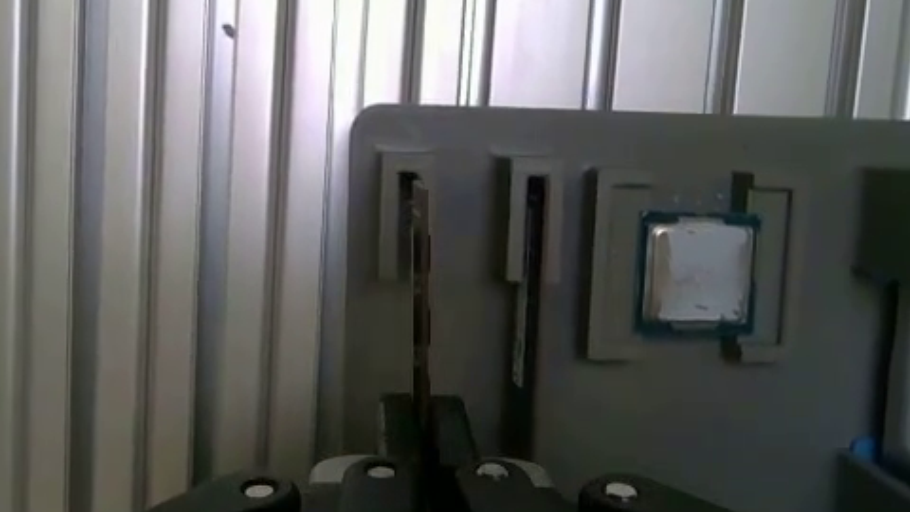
If a crop mistakenly cut the square silver chip @ (698, 256) out of the photo, which half was removed, left or right? Right.
Should a centred tool travel away from or towards the left side of the frame to grab the grey parts holder @ (740, 421)? Away from.
